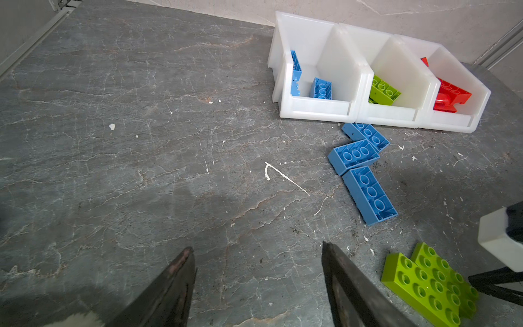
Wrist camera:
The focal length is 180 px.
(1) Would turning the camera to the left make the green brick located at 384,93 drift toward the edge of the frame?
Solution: yes
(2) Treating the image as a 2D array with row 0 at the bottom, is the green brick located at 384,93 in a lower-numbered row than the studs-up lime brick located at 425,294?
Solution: no
